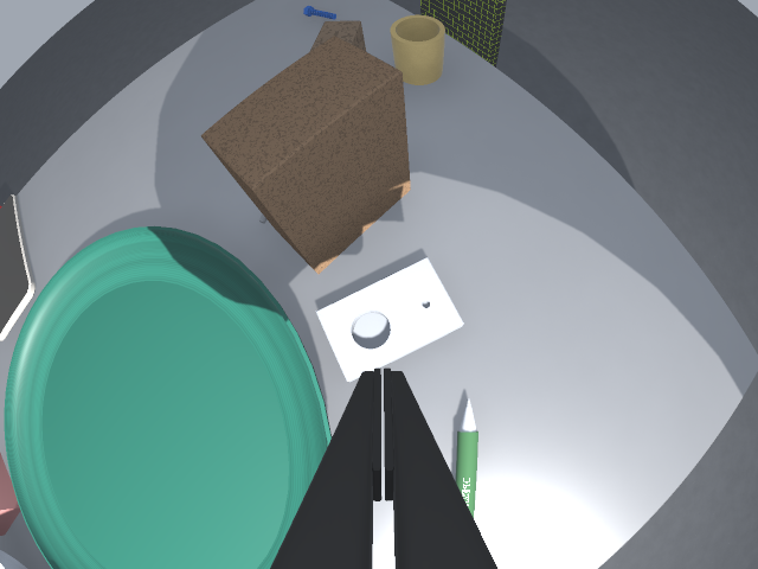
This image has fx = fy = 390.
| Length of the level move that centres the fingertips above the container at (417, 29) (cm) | 22.8 |
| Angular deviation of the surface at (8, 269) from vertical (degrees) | 90 |
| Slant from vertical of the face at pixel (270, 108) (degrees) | 90 |
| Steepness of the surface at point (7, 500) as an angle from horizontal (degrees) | 90 |
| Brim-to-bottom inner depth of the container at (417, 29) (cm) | 3.6 |
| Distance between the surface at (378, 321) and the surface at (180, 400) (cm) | 12.7 |
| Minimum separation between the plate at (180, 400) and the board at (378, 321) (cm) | 1.6 |
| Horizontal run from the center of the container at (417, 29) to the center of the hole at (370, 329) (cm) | 19.8 |
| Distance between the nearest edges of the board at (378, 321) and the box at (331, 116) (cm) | 2.2 |
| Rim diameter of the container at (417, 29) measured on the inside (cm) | 3.0 |
